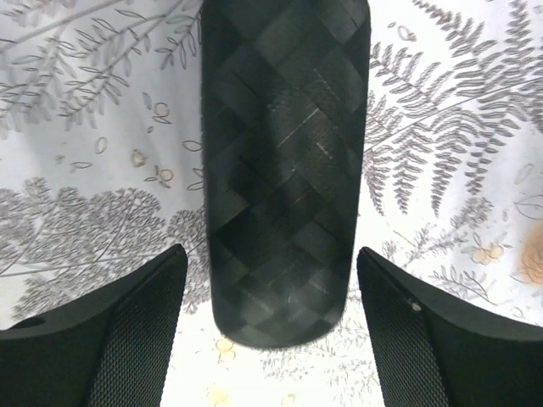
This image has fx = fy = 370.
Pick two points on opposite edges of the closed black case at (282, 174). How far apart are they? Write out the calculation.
True size ≈ 6.1 cm
Edges: (204, 174), (361, 174)
Size in pixels = 361 - 204 = 157 px
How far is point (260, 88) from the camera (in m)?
0.120
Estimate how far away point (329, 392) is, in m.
0.223
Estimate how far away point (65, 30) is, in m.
0.139
